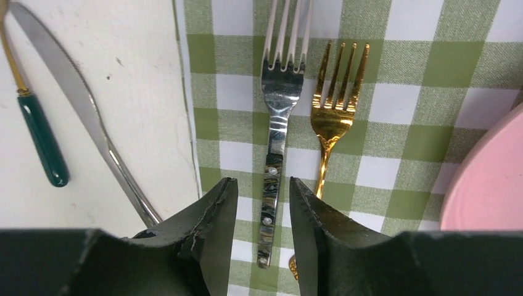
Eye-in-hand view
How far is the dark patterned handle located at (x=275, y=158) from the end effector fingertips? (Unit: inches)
around 1.6 inches

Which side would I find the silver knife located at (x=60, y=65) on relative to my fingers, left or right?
left

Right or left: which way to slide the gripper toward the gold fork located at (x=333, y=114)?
right

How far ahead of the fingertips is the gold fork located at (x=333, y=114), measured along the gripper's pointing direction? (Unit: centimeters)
around 4.6 centimeters

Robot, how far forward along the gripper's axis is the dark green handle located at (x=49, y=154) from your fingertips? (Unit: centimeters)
around 6.4 centimeters

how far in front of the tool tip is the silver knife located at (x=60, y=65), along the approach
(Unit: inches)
around 3.8 inches

